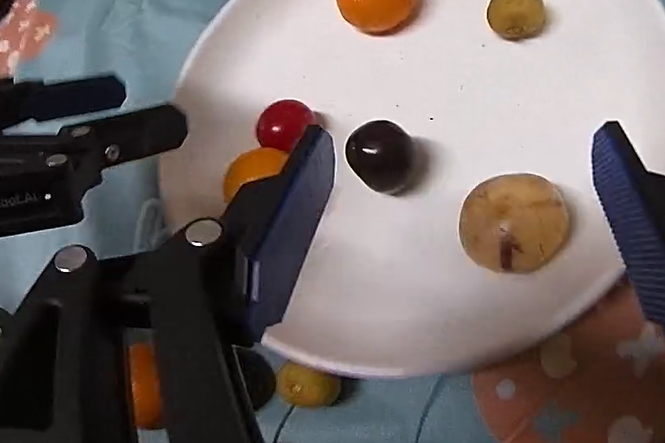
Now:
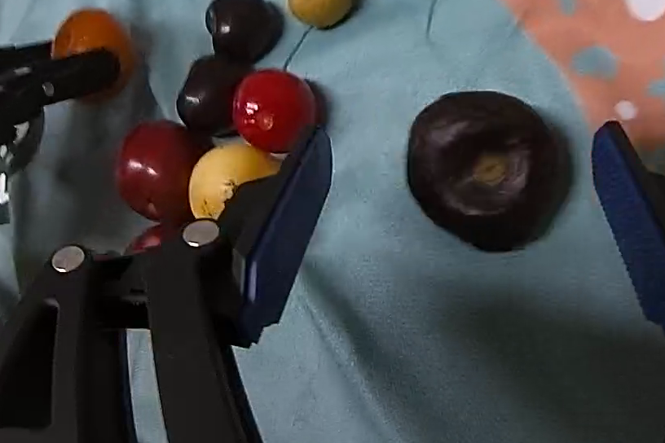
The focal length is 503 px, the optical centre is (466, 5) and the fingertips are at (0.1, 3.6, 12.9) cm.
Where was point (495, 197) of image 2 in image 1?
out of view
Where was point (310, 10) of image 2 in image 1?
[300, 402]
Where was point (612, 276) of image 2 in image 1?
out of view
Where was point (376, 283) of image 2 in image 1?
out of view
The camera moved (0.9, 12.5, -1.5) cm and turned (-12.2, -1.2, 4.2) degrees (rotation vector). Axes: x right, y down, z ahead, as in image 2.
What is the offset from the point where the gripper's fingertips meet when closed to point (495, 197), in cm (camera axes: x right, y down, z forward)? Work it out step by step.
In image 1: out of view, so can't triangulate
Depth by eye ≈ 13.2 cm
Right of the camera ≈ 0.8 cm
Down from the camera ≈ 5.3 cm
From the fingertips = (right, down, depth) - fingertips = (0.8, 5.3, 13.2) - (0.1, 3.6, 12.9) = (0.7, 1.7, 0.3) cm
Between the fingers? maybe
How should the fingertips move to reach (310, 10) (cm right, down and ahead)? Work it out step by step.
In image 1: (300, 402)
Lens distortion: too large to triangulate
Depth by eye ≈ 18.9 cm
Right of the camera = (x - centre x) * depth / focal length = (310 - 466) * 18.9 / 503 = -5.9 cm
Down from the camera = (y - centre y) * depth / focal length = (10 - 5) * 18.9 / 503 = 0.2 cm
From the fingertips = (right, down, depth) - fingertips = (-5.9, 0.2, 18.9) - (0.1, 3.6, 12.9) = (-6.0, -3.4, 6.0) cm
Between the fingers? no
